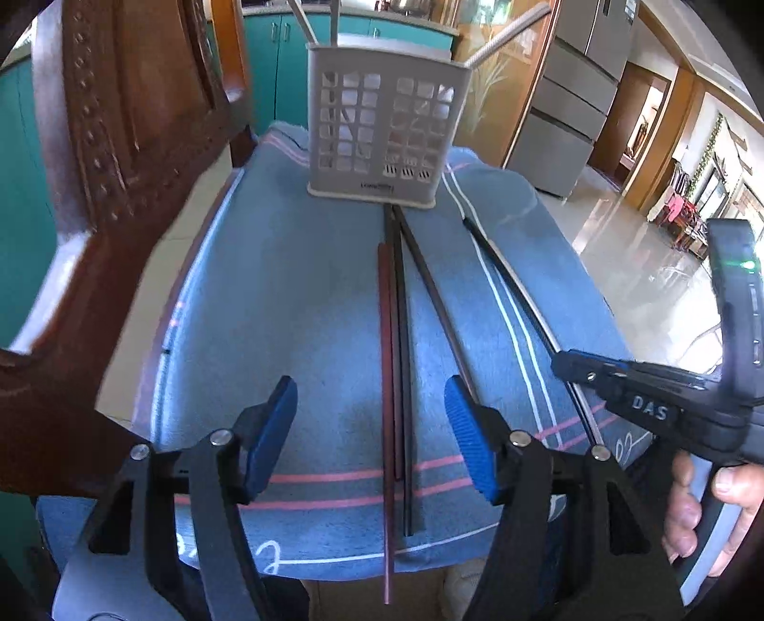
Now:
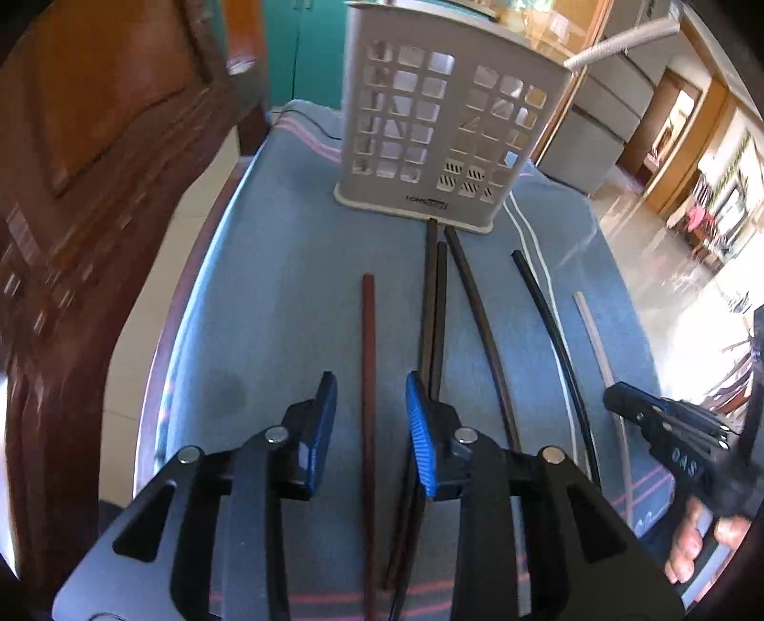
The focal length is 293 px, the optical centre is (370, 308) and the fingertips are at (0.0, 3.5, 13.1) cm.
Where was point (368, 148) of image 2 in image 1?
[328, 149]
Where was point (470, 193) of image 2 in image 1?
[409, 176]
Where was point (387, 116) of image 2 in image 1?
[340, 124]
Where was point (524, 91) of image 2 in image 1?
[435, 92]
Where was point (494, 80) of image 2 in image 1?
[412, 87]
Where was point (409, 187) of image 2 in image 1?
[362, 176]
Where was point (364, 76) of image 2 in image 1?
[321, 97]
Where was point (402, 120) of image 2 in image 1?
[351, 126]
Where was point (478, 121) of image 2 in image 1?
[406, 119]
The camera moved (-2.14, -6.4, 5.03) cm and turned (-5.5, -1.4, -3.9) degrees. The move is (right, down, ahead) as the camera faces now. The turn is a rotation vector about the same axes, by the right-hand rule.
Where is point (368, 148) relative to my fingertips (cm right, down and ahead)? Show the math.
In image 1: (328, 149)
Lens distortion: too large to triangulate
Depth by eye ≈ 18.1 cm
Right of the camera ≈ -0.1 cm
Down from the camera ≈ -11.0 cm
From the fingertips = (right, down, depth) - fingertips = (-0.1, -11.0, 18.1) - (0.0, 3.5, 13.1) = (-0.1, -14.5, 5.0) cm
Would closing now pinch that exact spot? no
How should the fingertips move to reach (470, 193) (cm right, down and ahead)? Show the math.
In image 1: (409, 176)
Lens distortion: large, but it has little effect on this depth
Corrected for the turn = (409, 176) rotated by (5.5, 1.4, 3.9) degrees = (429, 143)
Parallax in y = 143 - 193 = -50 px
Pixels from centre = 143 - 308 = -165 px
Depth = (focal length × move down - pixels from centre × move ahead) / parallax = (293 × (-6.4) - (-165) × 5.03) / (-50) = (-1875.2 - (-829.95)) / (-50) = -1045.25 / (-50) = 20.9 cm
Right of the camera ≈ 7.9 cm
Down from the camera ≈ -9.0 cm
From the fingertips = (right, down, depth) - fingertips = (7.9, -9.0, 20.9) - (0.0, 3.5, 13.1) = (7.9, -12.5, 7.8) cm
Would closing now pinch that exact spot? no
